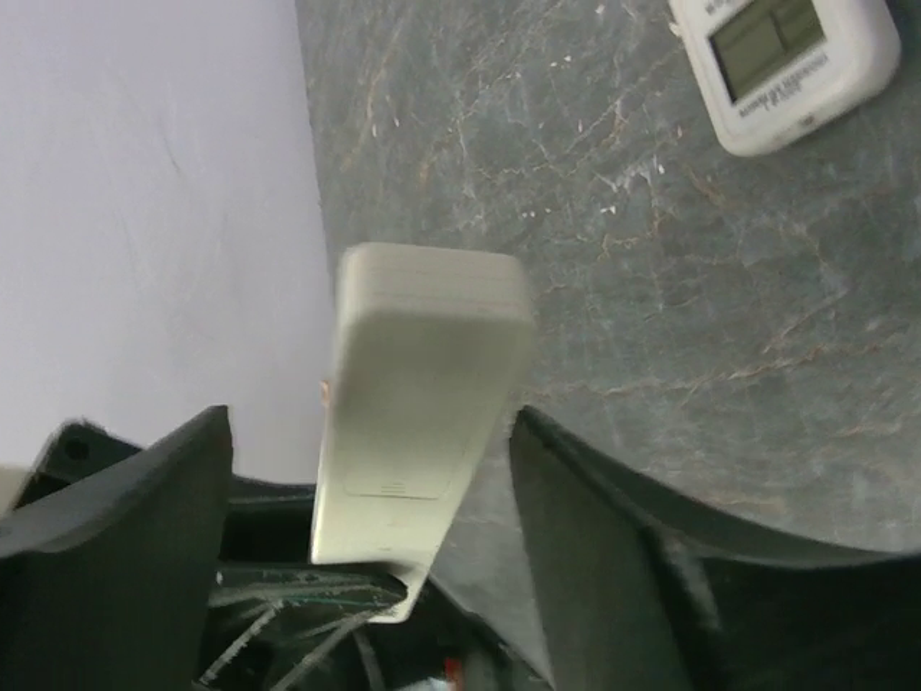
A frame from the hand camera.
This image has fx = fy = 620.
(1) Estimate how far the slim white remote control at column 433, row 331 sits to the left or right of the gripper tips. I need it in mm.
Solution: Right: 11 millimeters
(2) What distance is the slim white remote control from the camera at? I need it in mm.
Solution: 108 millimeters
